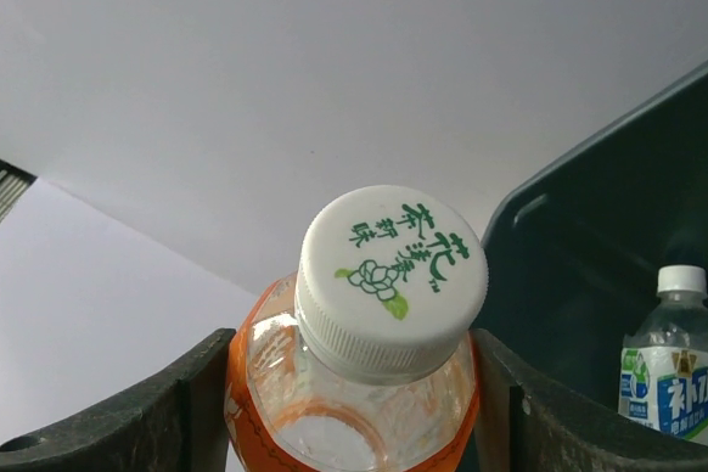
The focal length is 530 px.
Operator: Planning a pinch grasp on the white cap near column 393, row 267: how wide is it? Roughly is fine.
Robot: Around 0.03 meters.
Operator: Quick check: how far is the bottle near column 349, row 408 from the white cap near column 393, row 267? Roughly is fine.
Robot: Around 0.03 meters.
